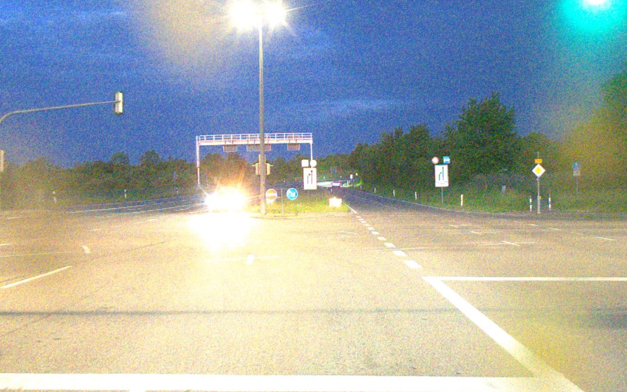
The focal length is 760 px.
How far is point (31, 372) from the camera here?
21.7 feet

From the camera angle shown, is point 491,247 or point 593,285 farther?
point 491,247

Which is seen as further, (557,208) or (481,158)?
(481,158)

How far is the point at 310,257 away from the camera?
698 inches

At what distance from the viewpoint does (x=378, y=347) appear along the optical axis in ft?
24.8

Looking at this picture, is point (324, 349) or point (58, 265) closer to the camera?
point (324, 349)

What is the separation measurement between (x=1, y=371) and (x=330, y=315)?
4.04 meters

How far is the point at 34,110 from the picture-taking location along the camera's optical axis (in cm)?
4302

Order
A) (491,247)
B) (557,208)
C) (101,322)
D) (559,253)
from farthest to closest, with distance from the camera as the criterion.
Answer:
1. (557,208)
2. (491,247)
3. (559,253)
4. (101,322)

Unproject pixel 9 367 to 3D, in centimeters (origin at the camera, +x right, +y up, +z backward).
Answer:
(-269, -145, -685)

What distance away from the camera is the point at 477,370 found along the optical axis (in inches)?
260

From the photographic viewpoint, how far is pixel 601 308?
32.6 feet

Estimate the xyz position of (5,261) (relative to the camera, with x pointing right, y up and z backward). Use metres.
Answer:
(-6.75, -1.37, -17.00)

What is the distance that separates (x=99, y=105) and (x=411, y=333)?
3836cm

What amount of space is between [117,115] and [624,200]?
31023 millimetres

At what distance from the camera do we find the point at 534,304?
10406mm

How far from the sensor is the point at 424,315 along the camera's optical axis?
945 centimetres

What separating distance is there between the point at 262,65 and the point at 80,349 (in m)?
37.4

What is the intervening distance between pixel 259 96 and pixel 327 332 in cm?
3620

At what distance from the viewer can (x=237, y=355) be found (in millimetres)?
7261

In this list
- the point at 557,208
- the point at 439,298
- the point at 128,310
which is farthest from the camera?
the point at 557,208

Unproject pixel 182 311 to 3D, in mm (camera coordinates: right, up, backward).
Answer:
(-1679, -1412, -9820)

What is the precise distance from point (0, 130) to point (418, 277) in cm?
3520
